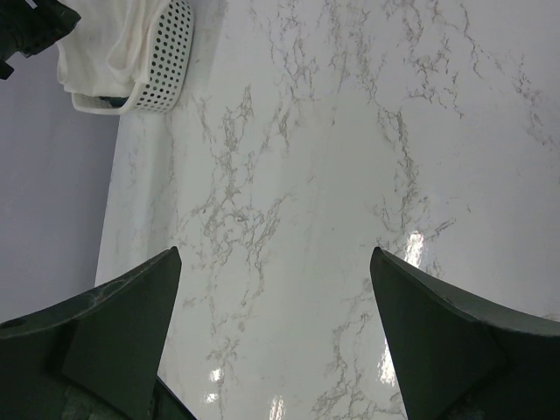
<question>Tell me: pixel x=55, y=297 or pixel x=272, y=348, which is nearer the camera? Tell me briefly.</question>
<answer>The closer one is pixel x=272, y=348.</answer>
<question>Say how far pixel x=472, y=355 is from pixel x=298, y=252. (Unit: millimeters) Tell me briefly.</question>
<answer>It comes to 313 millimeters.</answer>
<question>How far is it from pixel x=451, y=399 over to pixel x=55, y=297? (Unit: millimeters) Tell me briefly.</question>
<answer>Approximately 932 millimeters.</answer>
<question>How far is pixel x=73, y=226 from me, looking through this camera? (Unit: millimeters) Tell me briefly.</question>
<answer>797 millimeters from the camera.</answer>
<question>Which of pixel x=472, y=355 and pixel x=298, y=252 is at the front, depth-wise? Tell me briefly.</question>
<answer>Pixel x=472, y=355 is closest.</answer>
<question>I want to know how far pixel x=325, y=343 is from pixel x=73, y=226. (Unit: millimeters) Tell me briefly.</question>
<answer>Around 700 millimeters.</answer>
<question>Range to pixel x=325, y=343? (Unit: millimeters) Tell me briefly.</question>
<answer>Roughly 353 millimeters from the viewpoint.</answer>
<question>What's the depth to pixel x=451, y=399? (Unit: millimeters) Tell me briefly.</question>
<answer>Its depth is about 83 millimeters.</answer>
